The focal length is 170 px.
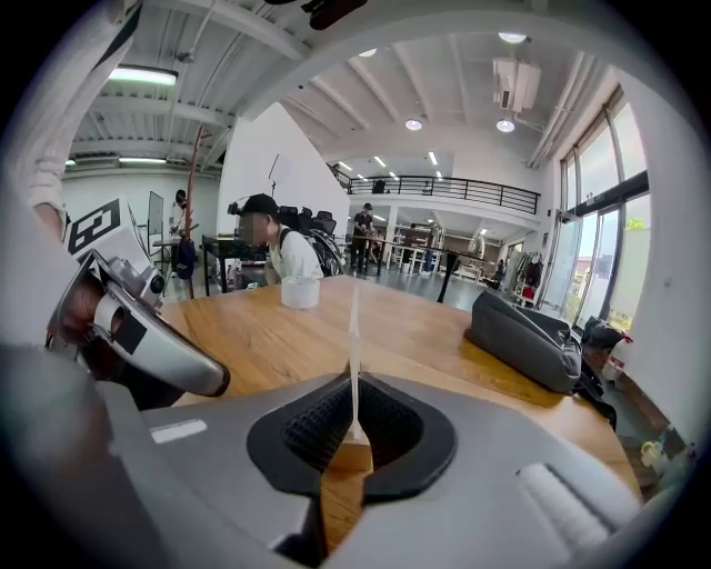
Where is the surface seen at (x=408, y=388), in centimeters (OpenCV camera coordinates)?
(2.7, 5.3, 7.6)

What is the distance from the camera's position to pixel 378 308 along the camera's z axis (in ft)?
1.675

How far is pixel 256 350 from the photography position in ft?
0.804

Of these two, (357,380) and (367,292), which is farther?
(367,292)

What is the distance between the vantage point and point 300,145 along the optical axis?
2805 millimetres

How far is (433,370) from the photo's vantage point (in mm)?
263

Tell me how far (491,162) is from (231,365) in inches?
266.07

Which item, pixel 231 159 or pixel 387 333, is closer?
pixel 387 333

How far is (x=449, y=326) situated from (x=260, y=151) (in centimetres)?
334.7

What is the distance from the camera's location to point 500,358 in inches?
11.96

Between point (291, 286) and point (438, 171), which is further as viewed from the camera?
point (438, 171)

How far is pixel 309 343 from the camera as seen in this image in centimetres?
29.3

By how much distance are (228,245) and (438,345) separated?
145.0cm

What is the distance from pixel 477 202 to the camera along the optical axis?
4262mm

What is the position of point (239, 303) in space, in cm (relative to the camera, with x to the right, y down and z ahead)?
(-30.6, 4.8, 38.7)

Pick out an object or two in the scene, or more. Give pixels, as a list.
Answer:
- thin white card (352, 335)

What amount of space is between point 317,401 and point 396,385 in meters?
0.042

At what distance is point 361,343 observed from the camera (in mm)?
318
